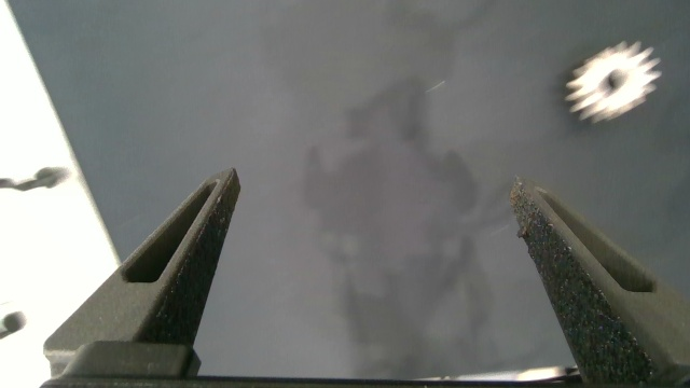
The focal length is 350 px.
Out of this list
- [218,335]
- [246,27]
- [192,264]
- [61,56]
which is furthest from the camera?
[218,335]

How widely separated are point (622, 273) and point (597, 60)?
187 mm

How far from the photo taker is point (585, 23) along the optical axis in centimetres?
22.9

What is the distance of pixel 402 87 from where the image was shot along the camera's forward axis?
256 mm

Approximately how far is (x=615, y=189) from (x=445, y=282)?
0.144 metres

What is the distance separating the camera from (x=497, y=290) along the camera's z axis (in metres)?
0.290

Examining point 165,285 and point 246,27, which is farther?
point 246,27

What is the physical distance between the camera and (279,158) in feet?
0.926

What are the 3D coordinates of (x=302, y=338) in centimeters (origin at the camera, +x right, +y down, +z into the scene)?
(-4.0, 13.7, 32.9)

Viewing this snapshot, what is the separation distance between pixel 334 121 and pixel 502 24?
0.439ft

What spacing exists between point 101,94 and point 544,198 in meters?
0.326

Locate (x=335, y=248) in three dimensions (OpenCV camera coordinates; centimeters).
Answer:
(-0.8, 4.7, 29.9)

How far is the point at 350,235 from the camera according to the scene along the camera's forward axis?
0.293 meters

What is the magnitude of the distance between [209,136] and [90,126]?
0.352 feet

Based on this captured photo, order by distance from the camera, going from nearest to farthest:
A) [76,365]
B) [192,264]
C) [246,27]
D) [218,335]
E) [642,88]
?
1. [76,365]
2. [192,264]
3. [642,88]
4. [246,27]
5. [218,335]

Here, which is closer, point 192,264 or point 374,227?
point 192,264

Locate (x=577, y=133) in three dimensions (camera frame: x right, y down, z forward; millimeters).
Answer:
(166, -43, 248)

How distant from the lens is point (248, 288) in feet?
1.052

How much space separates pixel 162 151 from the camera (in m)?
0.292

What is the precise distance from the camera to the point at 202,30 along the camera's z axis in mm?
261

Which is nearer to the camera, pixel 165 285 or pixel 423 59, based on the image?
pixel 165 285

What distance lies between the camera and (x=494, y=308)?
0.295 meters

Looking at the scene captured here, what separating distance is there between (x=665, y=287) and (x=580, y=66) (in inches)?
8.31
